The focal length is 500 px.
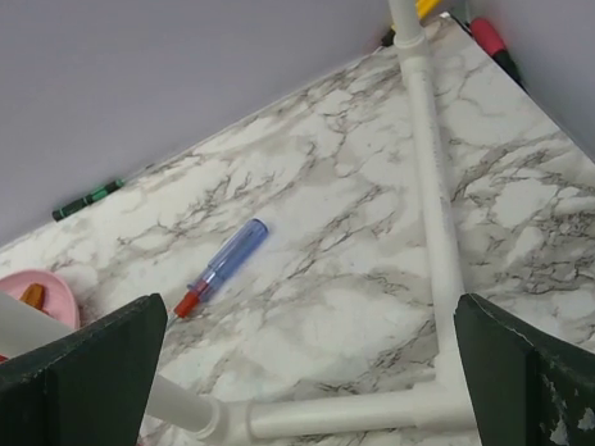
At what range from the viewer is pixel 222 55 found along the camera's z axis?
57.0 centimetres

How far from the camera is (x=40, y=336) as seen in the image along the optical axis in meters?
0.248

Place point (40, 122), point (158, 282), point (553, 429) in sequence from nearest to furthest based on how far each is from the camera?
point (553, 429), point (158, 282), point (40, 122)

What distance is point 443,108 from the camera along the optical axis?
1.697 feet

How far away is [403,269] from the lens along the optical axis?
43.6 centimetres

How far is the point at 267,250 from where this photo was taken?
1.649 feet

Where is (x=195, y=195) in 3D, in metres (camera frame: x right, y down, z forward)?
(-0.116, -0.031, 0.584)

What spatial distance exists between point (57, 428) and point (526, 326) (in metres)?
0.099

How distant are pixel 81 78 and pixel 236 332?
1.033ft

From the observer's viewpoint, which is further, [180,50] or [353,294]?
[180,50]

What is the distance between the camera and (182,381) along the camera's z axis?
457 mm

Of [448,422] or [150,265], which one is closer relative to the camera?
[448,422]

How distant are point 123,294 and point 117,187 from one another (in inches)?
6.23

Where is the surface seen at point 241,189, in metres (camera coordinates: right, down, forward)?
(-0.061, -0.037, 0.562)

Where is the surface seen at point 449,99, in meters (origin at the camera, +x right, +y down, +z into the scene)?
(0.159, -0.129, 0.521)

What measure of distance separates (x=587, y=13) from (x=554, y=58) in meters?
0.077

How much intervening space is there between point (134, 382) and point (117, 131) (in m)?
0.522

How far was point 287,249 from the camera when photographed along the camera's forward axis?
495mm

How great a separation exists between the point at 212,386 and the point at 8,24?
384 mm

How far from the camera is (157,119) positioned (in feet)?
1.984

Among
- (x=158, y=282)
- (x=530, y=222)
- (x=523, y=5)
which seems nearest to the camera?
(x=530, y=222)

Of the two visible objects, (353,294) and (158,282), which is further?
(158,282)

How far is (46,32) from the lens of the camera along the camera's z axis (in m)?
0.501
